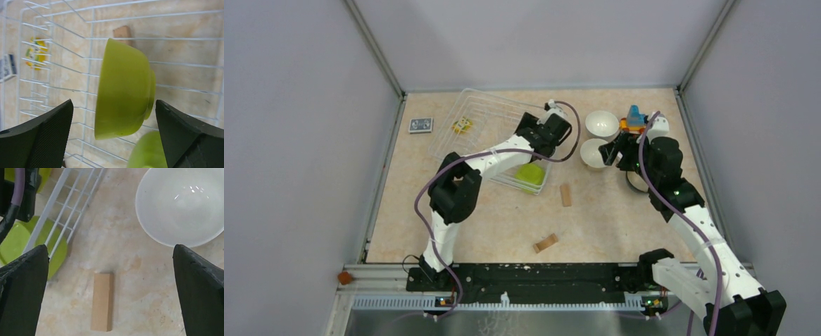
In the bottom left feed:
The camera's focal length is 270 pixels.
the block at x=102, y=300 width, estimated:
3 centimetres
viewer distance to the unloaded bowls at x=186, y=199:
37 centimetres
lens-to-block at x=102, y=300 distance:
36 centimetres
